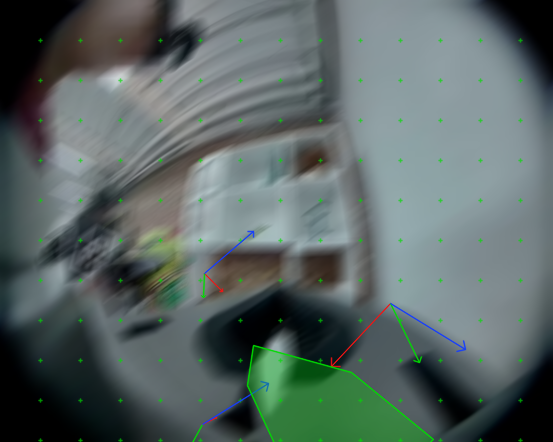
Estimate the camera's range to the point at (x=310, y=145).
The z-distance from the camera to the point at (x=310, y=145) is 28.0 inches.
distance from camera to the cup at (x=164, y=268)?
The z-distance from the camera to the cup at (x=164, y=268) is 7.2 inches.
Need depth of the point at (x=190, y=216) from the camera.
The point at (x=190, y=216) has a depth from the camera of 30.8 inches.
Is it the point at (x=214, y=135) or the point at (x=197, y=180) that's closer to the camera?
Between the point at (x=214, y=135) and the point at (x=197, y=180), the one that comes first in depth is the point at (x=197, y=180).
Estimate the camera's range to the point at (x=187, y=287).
Relative to the camera, the point at (x=187, y=287) sits at a depth of 28.0 inches.
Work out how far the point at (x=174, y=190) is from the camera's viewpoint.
The depth at the point at (x=174, y=190) is 56.3 inches.
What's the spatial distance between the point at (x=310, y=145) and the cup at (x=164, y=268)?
The point at (x=310, y=145) and the cup at (x=164, y=268) sit about 33.3 inches from each other.
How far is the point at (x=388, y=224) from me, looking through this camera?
The depth of the point at (x=388, y=224) is 20.8 inches.
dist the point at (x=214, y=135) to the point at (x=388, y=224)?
The point at (x=388, y=224) lies at a distance from the point at (x=214, y=135) of about 76.5 inches.
